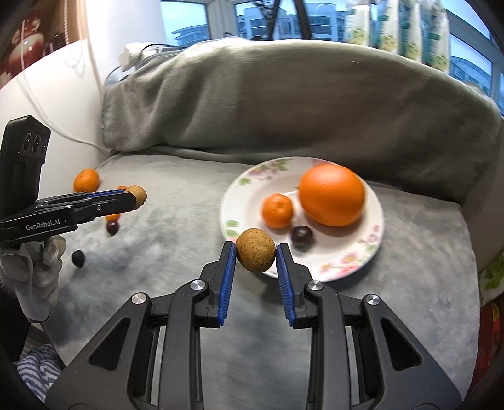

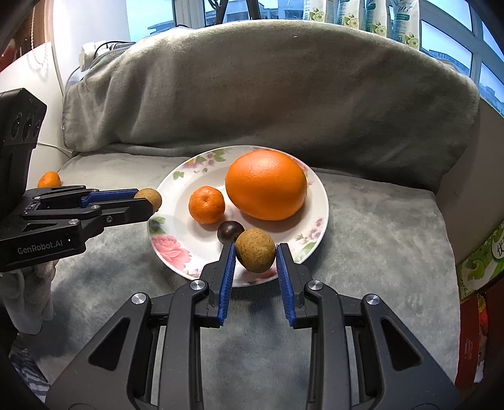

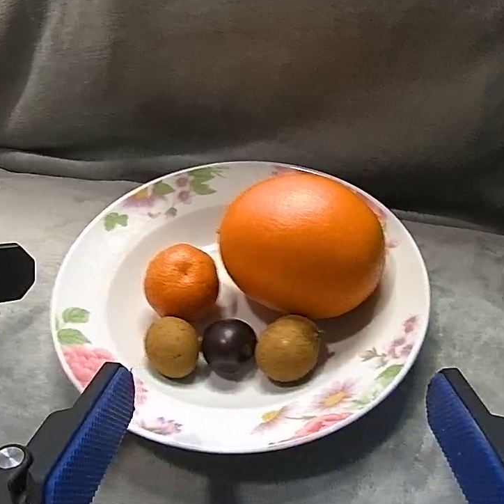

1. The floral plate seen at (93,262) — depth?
Around 21.0 centimeters
